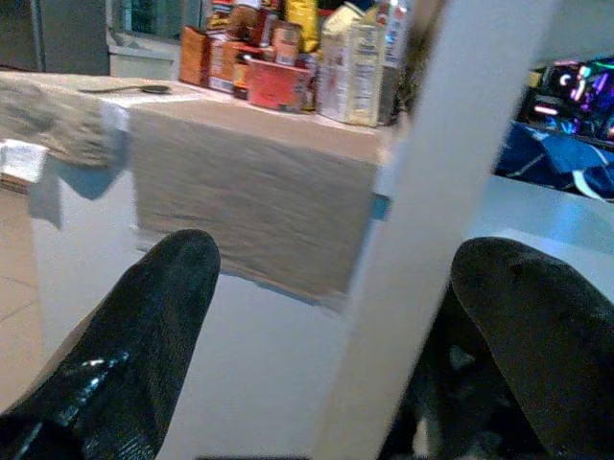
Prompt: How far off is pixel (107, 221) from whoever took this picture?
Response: Looks like 587 mm.

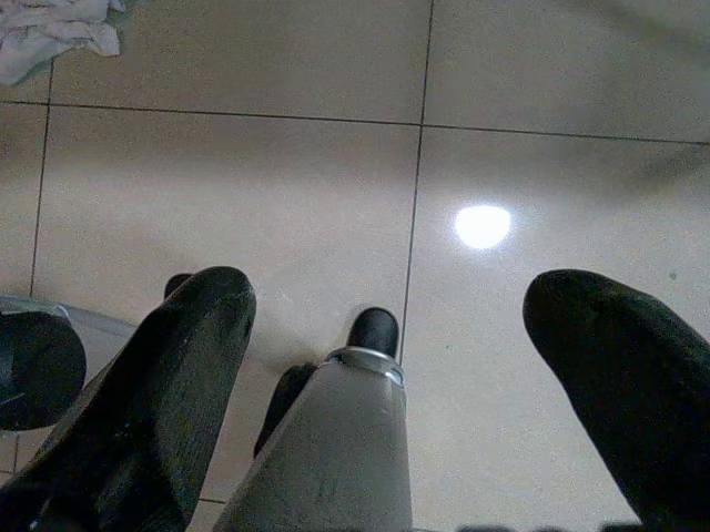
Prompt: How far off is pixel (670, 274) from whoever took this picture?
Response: Looks like 587 mm.

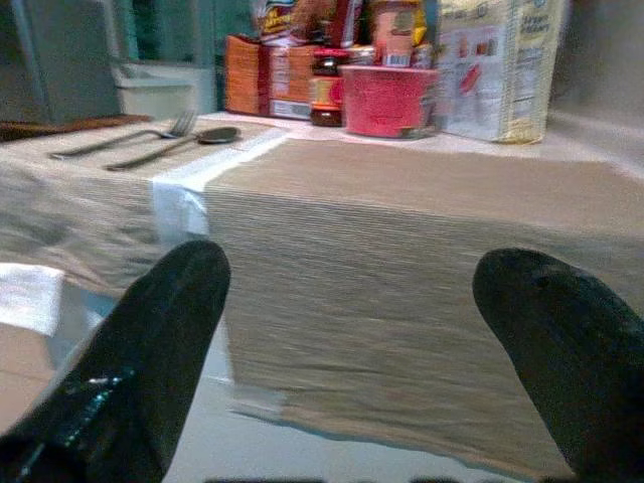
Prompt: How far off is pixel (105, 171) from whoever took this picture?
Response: Looks like 284 mm.

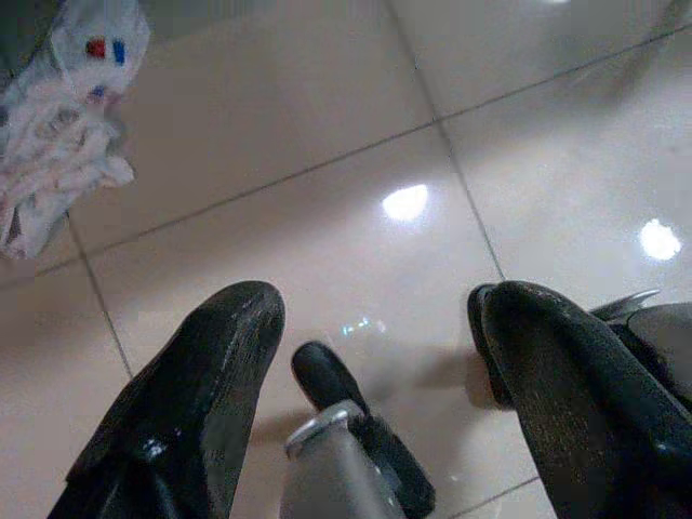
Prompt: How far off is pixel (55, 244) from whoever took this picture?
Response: Looks like 620 mm.

